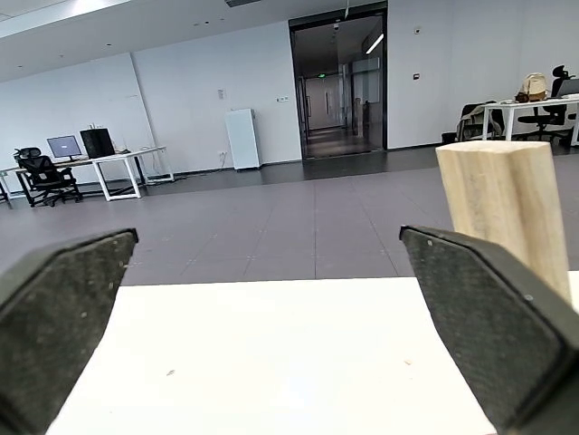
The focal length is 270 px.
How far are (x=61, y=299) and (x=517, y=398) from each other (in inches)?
3.95

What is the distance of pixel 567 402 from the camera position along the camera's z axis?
0.142 ft

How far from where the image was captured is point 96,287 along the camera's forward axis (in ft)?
0.256

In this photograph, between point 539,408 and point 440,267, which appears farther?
point 440,267

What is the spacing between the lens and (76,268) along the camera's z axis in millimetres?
70

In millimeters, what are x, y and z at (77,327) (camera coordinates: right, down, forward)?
(-53, 26, 70)

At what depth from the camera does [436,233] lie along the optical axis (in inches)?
3.11

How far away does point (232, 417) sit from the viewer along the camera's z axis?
26.0 cm

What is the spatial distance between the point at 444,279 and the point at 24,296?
99mm

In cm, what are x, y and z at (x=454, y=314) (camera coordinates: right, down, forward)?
(4.5, 2.3, 7.3)

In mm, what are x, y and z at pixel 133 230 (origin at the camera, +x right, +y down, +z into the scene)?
(-53, 1, 95)

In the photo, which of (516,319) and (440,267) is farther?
(440,267)

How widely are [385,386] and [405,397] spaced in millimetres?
19

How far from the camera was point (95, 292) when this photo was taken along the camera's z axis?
0.077 meters

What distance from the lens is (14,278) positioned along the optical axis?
5.7 centimetres

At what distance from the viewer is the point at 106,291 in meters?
0.082

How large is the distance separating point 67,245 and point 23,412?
37mm

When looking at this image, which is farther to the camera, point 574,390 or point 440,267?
point 440,267

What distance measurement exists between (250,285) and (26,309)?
0.413 metres

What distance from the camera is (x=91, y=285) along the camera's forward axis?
76 millimetres
